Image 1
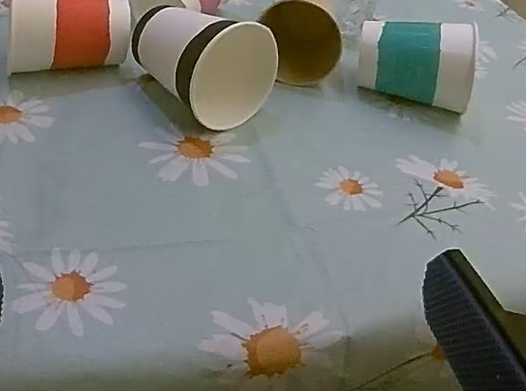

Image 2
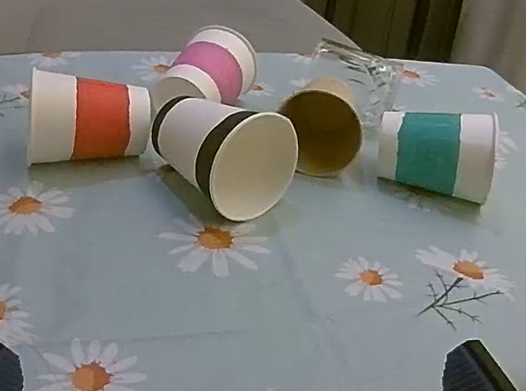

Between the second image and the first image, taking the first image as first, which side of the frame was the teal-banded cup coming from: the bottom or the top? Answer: The top.
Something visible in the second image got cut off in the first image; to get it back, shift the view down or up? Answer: Up.
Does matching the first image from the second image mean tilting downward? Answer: Yes.
